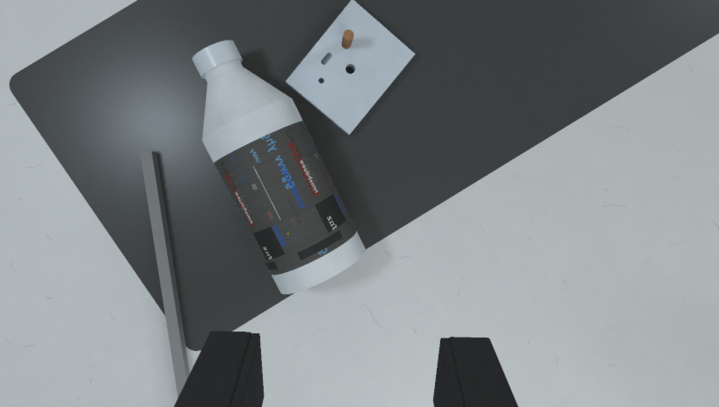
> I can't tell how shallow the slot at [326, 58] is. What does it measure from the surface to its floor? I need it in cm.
0.5
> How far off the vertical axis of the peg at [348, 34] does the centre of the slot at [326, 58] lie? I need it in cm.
1.8
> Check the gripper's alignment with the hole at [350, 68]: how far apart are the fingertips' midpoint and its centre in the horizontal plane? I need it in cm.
10.4
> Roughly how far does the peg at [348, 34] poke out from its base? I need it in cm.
3.0
